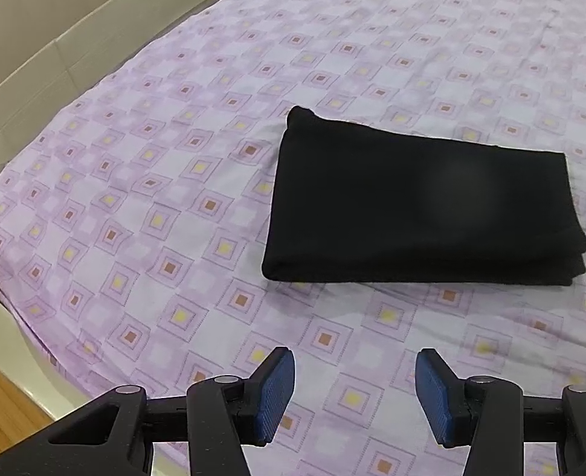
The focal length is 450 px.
[request] how far away is the surface at (540,349) from the camera in this shot
I need it in cm. Answer in JSON.
[reply] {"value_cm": 31.1}
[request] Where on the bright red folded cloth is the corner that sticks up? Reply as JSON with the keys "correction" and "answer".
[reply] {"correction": "the folded cloth is black, not bright red", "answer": "at its upper left"}
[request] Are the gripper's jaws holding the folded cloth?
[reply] No, they aren't touching it.
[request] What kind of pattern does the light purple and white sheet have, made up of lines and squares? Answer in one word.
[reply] checkered
[request] What's the z-distance of the lilac patterned bedsheet at (481,33) from the camera? I need it in cm. Answer in JSON.
[reply] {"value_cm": 58.4}
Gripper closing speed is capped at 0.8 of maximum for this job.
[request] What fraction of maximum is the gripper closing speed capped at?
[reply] 0.8 of maximum
